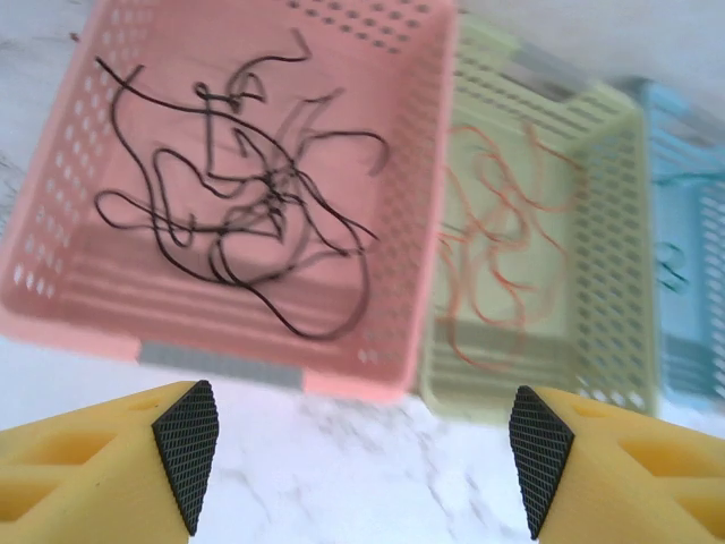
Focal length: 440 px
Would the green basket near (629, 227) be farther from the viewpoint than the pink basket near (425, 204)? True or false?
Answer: True.
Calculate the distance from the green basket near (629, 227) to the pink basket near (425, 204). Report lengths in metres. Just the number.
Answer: 0.214
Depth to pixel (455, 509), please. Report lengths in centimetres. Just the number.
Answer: 34.1
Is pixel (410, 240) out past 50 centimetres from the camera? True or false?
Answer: False.
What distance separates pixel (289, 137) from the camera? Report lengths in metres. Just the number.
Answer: 0.339
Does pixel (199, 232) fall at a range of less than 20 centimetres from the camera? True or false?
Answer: False.
